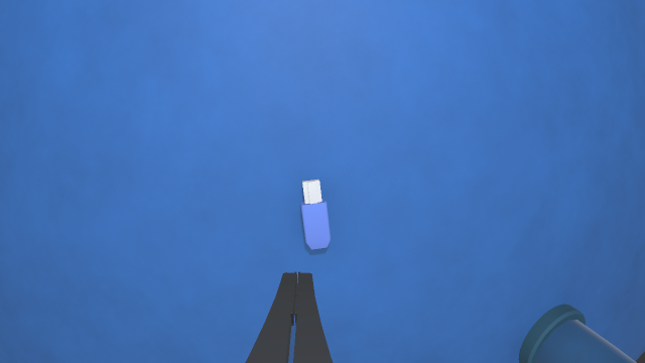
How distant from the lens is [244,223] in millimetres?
229

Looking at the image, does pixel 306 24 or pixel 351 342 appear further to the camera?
pixel 351 342

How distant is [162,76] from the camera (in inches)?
8.23

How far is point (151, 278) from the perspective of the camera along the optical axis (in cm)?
22.8

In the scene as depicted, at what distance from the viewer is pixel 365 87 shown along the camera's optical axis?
0.735ft

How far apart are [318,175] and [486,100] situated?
0.480 feet

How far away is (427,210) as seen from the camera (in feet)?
0.79

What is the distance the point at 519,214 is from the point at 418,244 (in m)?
0.10

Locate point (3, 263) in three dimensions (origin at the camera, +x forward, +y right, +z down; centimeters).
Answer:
(21.2, -32.3, 8.3)

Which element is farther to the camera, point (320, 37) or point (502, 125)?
point (502, 125)

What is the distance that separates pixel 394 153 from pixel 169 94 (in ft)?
0.55

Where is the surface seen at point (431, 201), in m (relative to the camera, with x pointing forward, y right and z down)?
(0.240, 0.083, 0.015)

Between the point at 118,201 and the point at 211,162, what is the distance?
3.28 inches

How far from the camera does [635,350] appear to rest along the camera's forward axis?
319 mm

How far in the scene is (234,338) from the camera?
0.791ft

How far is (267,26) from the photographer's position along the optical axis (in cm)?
21.2

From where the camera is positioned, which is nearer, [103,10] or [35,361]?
[103,10]
